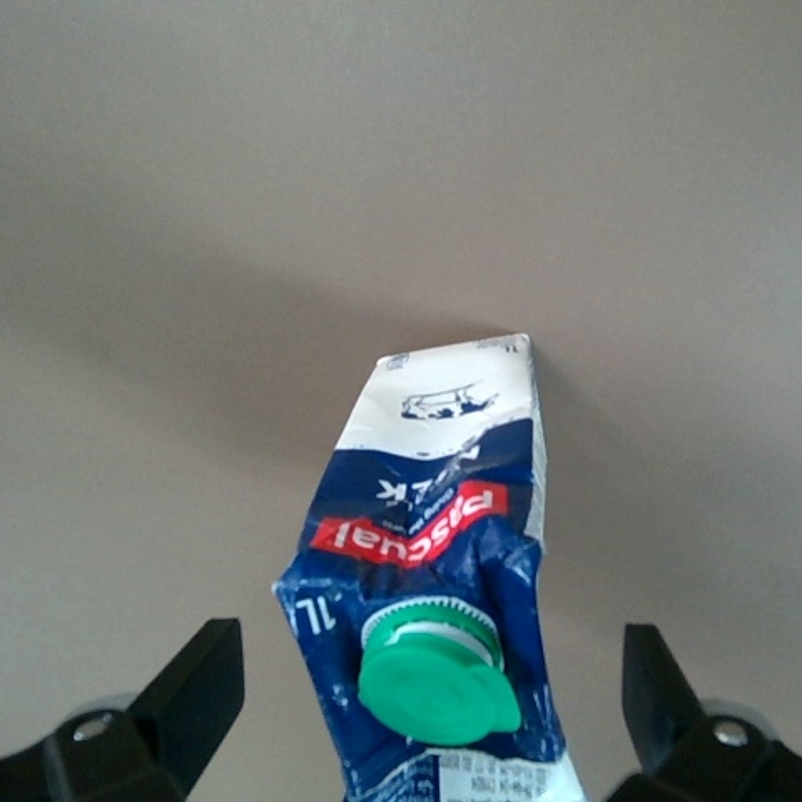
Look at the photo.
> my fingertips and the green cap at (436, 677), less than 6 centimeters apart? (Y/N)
Y
